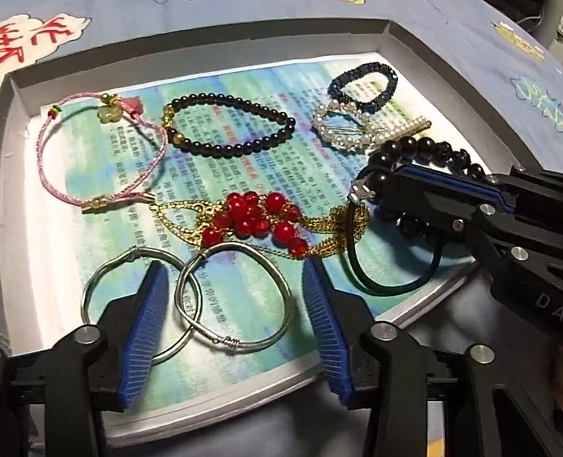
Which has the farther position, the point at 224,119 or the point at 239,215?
the point at 224,119

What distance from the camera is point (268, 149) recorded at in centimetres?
18.5

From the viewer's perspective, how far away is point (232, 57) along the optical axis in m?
0.209

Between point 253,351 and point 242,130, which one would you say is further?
point 242,130

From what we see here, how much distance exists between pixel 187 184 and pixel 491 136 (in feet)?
0.690

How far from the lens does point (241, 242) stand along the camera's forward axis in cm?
14.9

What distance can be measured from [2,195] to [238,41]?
17.0cm

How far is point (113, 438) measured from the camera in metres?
0.079

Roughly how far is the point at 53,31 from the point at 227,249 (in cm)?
24.0

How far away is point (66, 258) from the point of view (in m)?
0.128

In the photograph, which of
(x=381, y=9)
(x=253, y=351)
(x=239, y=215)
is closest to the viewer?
(x=253, y=351)

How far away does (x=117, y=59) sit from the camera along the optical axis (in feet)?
0.553

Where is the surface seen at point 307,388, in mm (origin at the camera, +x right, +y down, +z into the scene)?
(12, 62, 123)

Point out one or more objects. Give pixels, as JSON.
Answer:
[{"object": "dark bead bracelet", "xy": [232, 148]}, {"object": "pink cord bracelet", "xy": [46, 160]}, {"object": "red-bead gold chain", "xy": [254, 216]}]

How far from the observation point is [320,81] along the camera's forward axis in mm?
229

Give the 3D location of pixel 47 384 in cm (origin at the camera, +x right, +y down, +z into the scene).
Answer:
(-4.8, 3.6, 5.7)

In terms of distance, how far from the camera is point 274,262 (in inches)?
5.95

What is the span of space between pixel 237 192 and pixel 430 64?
0.192 metres
